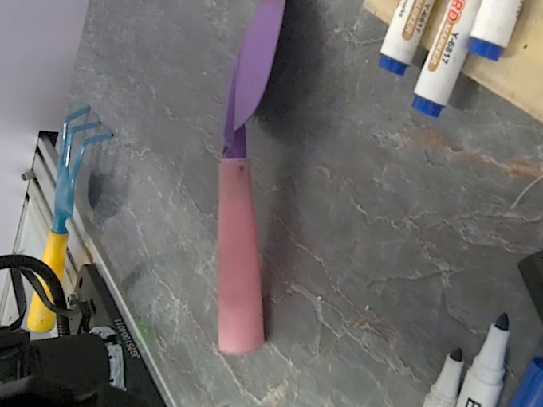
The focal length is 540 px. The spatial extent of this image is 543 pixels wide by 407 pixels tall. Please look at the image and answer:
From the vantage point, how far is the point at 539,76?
179 mm

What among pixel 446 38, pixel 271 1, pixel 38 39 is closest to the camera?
pixel 446 38

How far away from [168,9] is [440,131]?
0.276 metres

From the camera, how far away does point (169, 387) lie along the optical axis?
1.318 ft

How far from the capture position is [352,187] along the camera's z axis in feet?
0.858

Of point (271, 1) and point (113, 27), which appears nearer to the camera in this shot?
point (271, 1)

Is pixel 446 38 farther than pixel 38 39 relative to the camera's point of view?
No

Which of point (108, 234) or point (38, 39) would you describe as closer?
point (108, 234)

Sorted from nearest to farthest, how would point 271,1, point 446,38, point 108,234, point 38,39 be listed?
point 446,38, point 271,1, point 108,234, point 38,39

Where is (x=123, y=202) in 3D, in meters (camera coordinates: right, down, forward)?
(-0.120, -0.001, 0.478)

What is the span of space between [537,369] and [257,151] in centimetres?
20.0

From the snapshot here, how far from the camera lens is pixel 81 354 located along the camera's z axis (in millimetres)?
431

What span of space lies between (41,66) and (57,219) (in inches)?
7.20

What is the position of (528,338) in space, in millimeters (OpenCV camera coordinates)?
(96, 47, 187)

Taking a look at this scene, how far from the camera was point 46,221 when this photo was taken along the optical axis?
0.633m

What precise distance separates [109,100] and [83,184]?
91mm

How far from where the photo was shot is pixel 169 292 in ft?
1.337

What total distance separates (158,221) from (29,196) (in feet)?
1.059

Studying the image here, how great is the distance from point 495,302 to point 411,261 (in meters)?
0.043

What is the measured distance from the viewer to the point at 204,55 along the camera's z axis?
0.380 m

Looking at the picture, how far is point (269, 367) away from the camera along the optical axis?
30.9cm

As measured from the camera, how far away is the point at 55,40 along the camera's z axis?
616 mm

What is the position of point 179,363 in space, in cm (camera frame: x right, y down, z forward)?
(-6.1, 10.6, 39.2)
